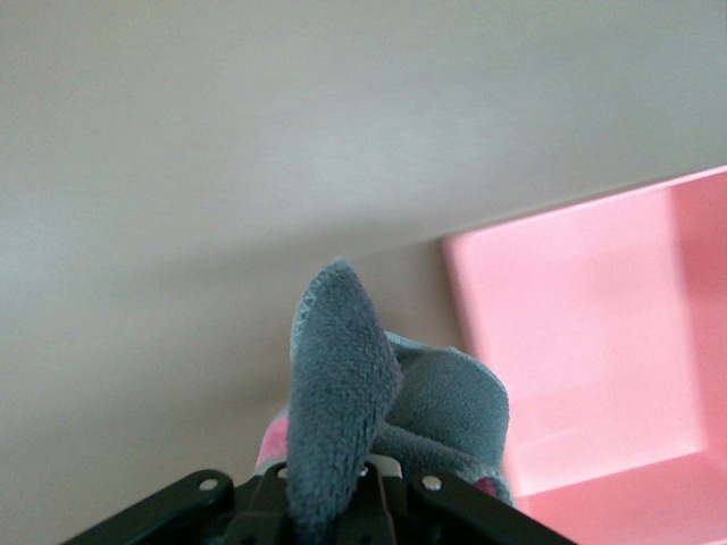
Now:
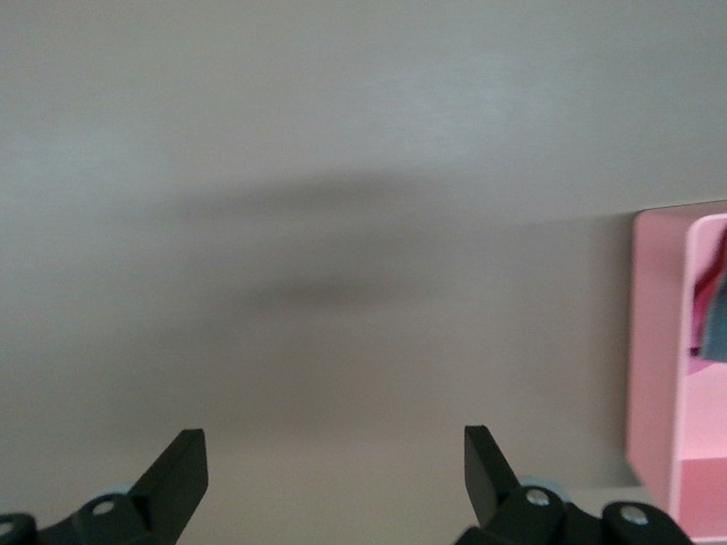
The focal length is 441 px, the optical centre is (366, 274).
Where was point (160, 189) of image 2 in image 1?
out of view
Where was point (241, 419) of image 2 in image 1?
[75, 523]
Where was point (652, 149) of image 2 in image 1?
[446, 170]
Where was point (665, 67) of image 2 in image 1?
[437, 90]
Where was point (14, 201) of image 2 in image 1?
out of view
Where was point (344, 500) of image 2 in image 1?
out of view
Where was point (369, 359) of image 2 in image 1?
[204, 432]
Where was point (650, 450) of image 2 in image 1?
hidden
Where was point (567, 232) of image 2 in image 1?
[381, 265]
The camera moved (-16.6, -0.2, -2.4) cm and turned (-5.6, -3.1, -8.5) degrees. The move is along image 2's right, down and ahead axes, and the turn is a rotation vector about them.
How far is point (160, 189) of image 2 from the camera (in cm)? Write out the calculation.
In image 1: out of view, so can't triangulate
Depth ~ 46.4 cm
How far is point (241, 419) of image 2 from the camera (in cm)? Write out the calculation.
In image 1: (75, 523)
Lens distortion: small
With the camera's turn undone = (75, 523) rotated by (5.6, 3.1, 8.5) degrees = (92, 422)
Disparity in x = 92 - 241 = -149 px
Pixels from centre = 92 - 366 = -274 px
Depth = (focal length * move right - pixels from centre * move ahead) / disparity = (441 * (-16.6) - (-274) * (-2.4)) / (-149) = (-7320.6 - 657.6) / (-149) = -7978.2 / (-149) = 53.5 cm
